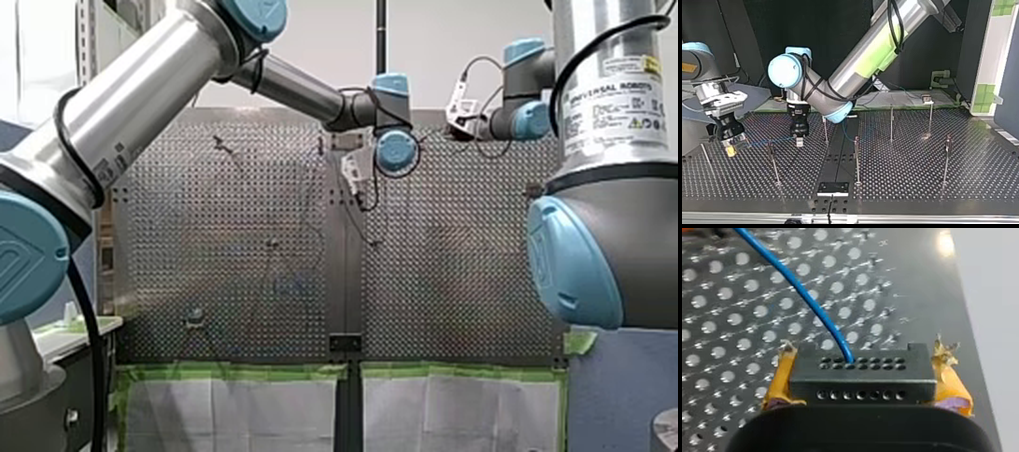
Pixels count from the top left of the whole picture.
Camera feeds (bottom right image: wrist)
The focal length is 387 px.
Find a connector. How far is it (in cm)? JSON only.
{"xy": [860, 383], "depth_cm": 11.5}
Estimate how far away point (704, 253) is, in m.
0.281
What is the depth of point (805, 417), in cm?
8.5
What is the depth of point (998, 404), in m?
0.326
